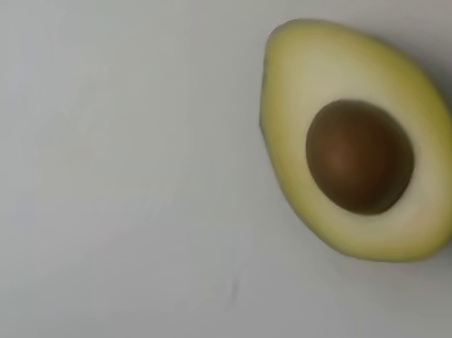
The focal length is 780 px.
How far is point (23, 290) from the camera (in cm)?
31.0
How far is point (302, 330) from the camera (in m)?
0.300
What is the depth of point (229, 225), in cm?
29.9
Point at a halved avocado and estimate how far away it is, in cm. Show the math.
Location: (358, 125)
Edges: (362, 34), (362, 258)
Size in the image = 258 - 34 = 224 px
True size: about 7.4 cm
Depth = focal length * true size / size in the image = 780 * 7.4 / 224 = 25.8 cm
